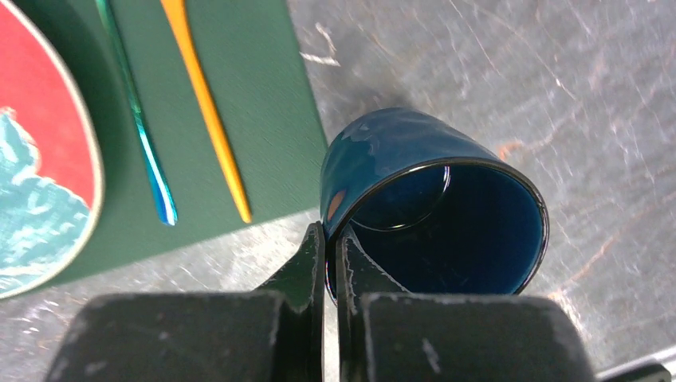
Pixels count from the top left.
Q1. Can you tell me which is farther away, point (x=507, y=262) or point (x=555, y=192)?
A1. point (x=555, y=192)

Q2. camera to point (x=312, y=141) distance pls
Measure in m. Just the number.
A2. 0.230

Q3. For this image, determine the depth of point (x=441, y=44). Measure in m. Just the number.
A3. 0.216

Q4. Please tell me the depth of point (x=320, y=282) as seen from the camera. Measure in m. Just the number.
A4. 0.086

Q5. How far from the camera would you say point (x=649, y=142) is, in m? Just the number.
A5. 0.253

